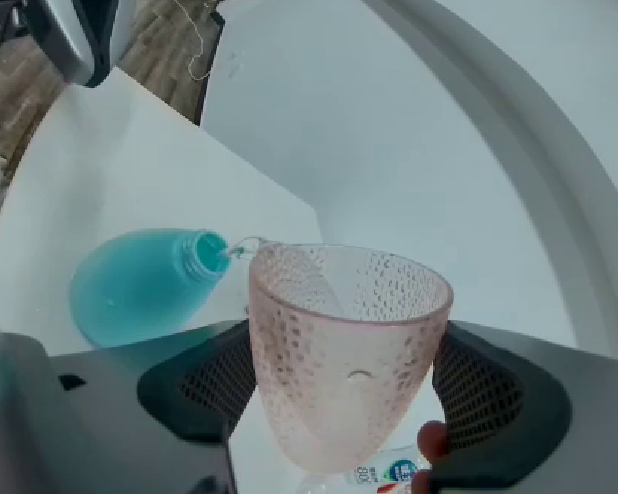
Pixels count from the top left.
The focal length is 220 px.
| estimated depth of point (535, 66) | 11.8 in |
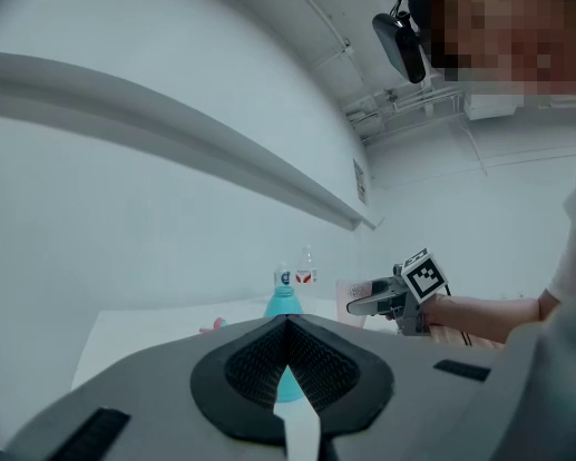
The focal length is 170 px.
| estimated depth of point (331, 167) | 54.0 in |
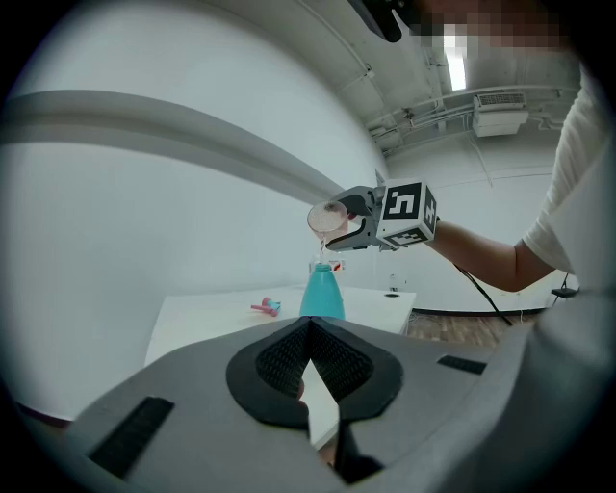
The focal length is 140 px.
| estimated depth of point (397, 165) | 92.5 in |
